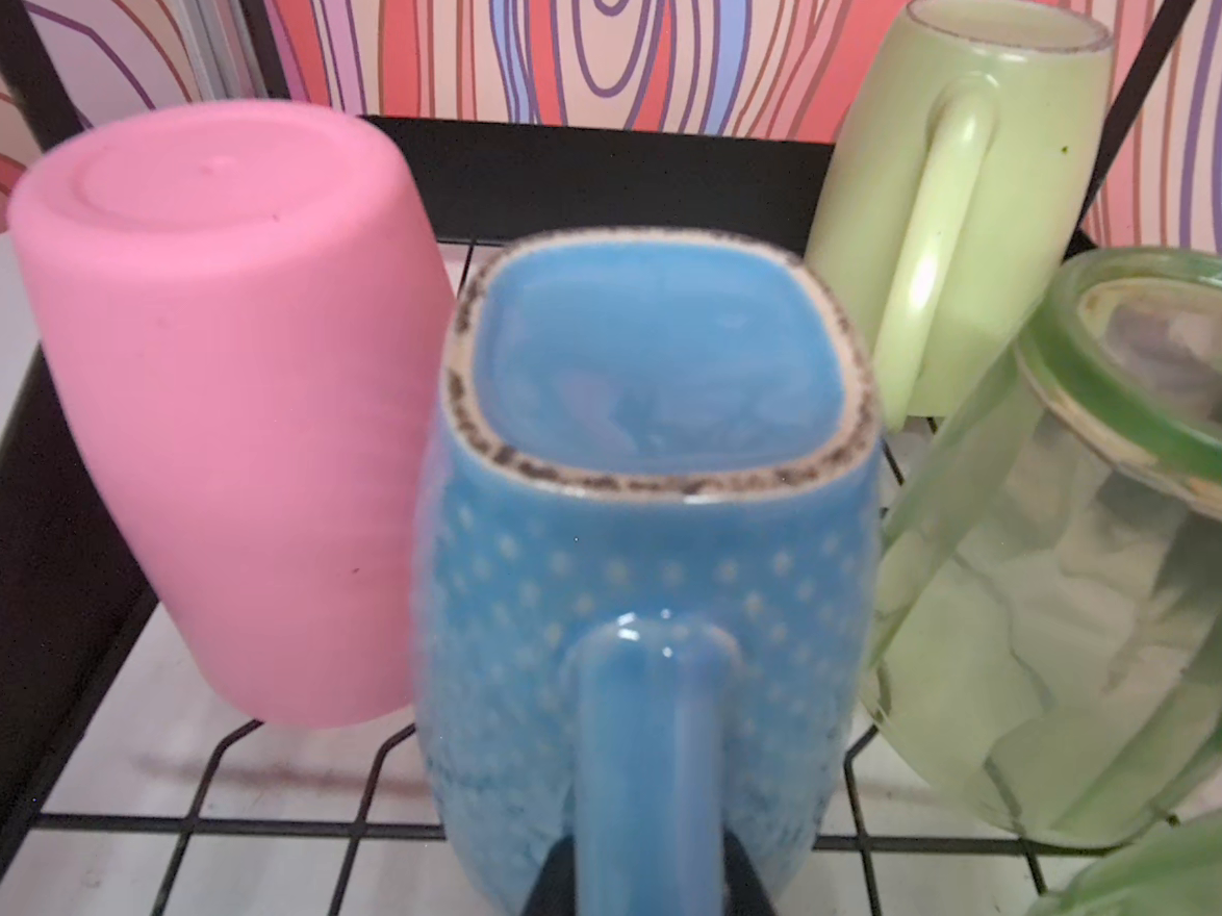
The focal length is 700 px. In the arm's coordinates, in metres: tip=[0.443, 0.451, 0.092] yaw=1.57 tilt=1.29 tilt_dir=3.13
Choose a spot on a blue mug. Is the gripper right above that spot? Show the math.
Blue mug: pixel (648, 531)
Spot straight below the gripper: (625, 874)
Gap right in the image ≈ 0.002 m
Gap up in the image ≈ 0.013 m
Image right, in the arm's axes = (cos(yaw), sin(yaw)) = (cos(1.57), sin(1.57)) = (0.001, 1.000)
Image up, in the arm's axes = (-sin(yaw), cos(yaw)) = (-1.000, 0.001)
Move = gap right × image right + gap up × image up = 0.002 × (0.001, 1.000) + 0.013 × (-1.000, 0.001) = (-0.013, 0.002) m
New position = tip + move = (0.443, 0.451) + (-0.013, 0.002) = (0.430, 0.453) m
Distance to move = √((-0.013)² + 0.002²) = 0.013 m
Lined up (within 0.02 m)? 0.013 < 0.02, so yes
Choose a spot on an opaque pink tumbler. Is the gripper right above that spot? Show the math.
Opaque pink tumbler: pixel (232, 265)
Spot straight below the gripper: (625, 874)
Gap right in the image ≈ -0.056 m
Gap up in the image ≈ 0.057 m
Image right, in the arm's axes = (cos(yaw), sin(yaw)) = (cos(1.57), sin(1.57)) = (0.001, 1.000)
Image up, in the arm's axes = (-sin(yaw), cos(yaw)) = (-1.000, 0.001)
Move = gap right × image right + gap up × image up = -0.056 × (0.001, 1.000) + 0.057 × (-1.000, 0.001) = (-0.057, -0.056) m
New position = tip + move = (0.443, 0.451) + (-0.057, -0.056) = (0.386, 0.395) m
Distance to move = √((-0.057)² + (-0.056)²) = 0.080 m
Lined up (within 0.02 m)? 0.080 ≥ 0.02, so no
